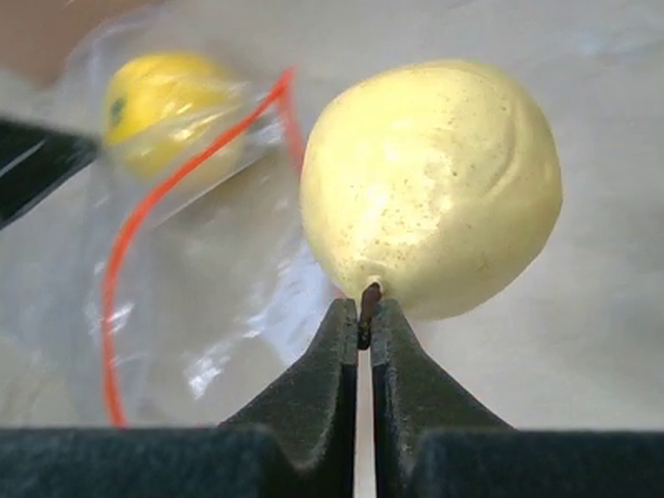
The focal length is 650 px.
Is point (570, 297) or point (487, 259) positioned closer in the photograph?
point (487, 259)

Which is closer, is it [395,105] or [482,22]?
[395,105]

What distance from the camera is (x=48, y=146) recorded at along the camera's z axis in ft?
1.218

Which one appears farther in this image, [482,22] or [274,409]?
[482,22]

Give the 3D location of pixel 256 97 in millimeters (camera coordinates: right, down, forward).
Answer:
(-44, -89, 384)

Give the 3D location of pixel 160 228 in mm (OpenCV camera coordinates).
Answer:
(-110, -13, 426)

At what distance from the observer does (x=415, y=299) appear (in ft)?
0.485

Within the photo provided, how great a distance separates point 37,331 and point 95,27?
0.224 meters

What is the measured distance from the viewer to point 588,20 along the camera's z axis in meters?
0.314

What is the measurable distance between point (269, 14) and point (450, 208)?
31.9 cm

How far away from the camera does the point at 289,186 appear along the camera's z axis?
38.2cm

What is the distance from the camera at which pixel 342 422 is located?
8.5 cm

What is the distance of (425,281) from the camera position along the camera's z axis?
0.147 m

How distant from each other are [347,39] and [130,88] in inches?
5.03

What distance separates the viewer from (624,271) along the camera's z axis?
28.0cm

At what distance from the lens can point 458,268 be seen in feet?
0.485

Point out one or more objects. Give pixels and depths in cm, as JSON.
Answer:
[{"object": "pale lemon", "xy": [430, 186], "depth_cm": 14.7}]

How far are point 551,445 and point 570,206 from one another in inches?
11.21
